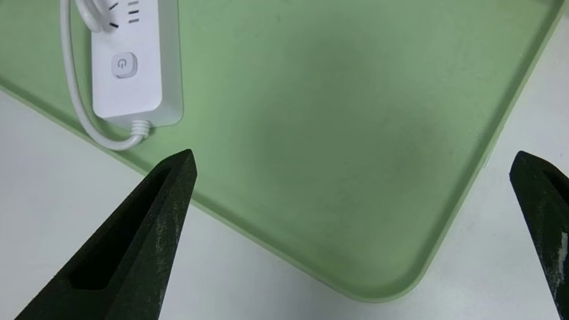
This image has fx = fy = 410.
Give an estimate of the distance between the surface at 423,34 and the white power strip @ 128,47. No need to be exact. Best guess: 19 cm.
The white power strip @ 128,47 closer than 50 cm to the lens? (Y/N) Y
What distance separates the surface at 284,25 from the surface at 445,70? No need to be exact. Roughly 11 cm.
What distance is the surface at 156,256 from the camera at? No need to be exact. About 9 cm from the camera.
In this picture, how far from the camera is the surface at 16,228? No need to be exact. Roughly 31 cm from the viewpoint.
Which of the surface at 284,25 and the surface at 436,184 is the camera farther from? The surface at 284,25 is the farther one.
